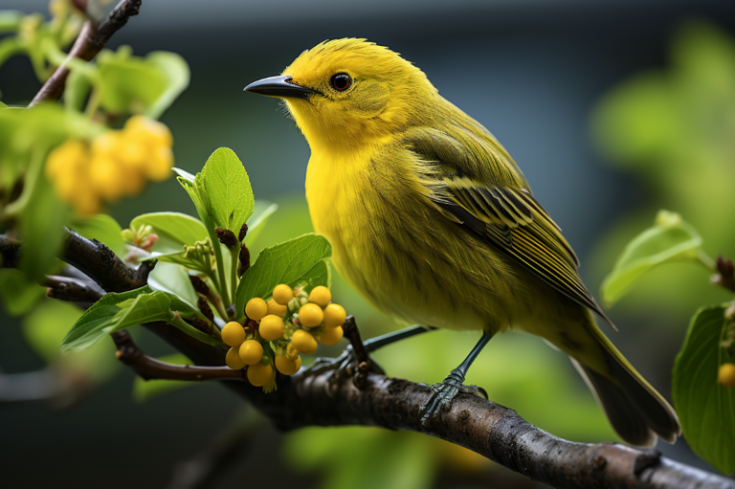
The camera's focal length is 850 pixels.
**Determine the length of the green leaf seen at (130,316).**
About 30 mm, I think.

**What's the depth of the green leaf seen at (130,316) in this frame?**
Its depth is about 191 mm.

